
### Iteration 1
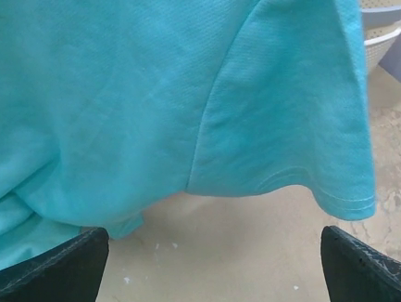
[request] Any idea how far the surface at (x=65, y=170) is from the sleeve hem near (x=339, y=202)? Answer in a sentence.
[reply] Taking depth into account, the surface at (x=65, y=170) and the sleeve hem near (x=339, y=202) are 237mm apart.

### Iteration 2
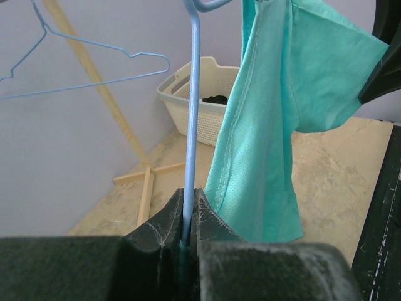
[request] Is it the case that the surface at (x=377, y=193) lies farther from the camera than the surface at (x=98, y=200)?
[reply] nope

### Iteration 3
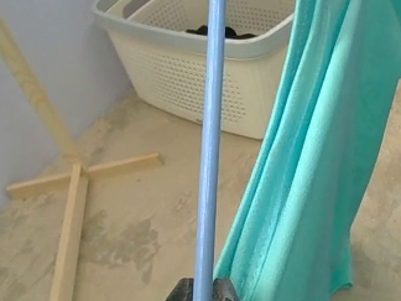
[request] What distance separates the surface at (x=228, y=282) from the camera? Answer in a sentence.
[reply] The surface at (x=228, y=282) is at a depth of 136mm.

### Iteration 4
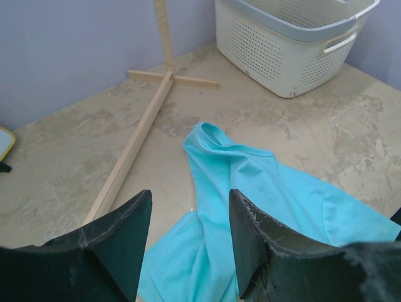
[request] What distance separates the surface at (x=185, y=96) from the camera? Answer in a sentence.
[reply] The camera sees the surface at (x=185, y=96) at a depth of 673mm.
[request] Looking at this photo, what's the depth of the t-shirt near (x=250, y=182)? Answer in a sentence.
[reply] The z-distance from the camera to the t-shirt near (x=250, y=182) is 426mm.
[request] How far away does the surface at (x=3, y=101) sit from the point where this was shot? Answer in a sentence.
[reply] From the viewpoint of this photo, the surface at (x=3, y=101) is 579mm away.
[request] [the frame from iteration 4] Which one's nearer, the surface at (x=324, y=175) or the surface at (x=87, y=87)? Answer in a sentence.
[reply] Checking the surface at (x=324, y=175) against the surface at (x=87, y=87), the one with less depth is the surface at (x=324, y=175).
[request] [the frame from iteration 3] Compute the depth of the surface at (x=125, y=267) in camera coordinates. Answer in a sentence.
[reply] The surface at (x=125, y=267) appears at a camera distance of 679mm.
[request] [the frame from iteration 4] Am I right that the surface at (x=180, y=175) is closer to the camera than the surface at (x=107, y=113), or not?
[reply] yep
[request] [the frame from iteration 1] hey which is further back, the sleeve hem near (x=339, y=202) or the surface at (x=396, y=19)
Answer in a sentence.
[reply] Comparing the sleeve hem near (x=339, y=202) with the surface at (x=396, y=19), the object at greater depth is the surface at (x=396, y=19).
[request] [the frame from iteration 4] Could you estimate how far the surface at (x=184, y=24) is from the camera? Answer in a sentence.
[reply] The depth of the surface at (x=184, y=24) is 737mm.
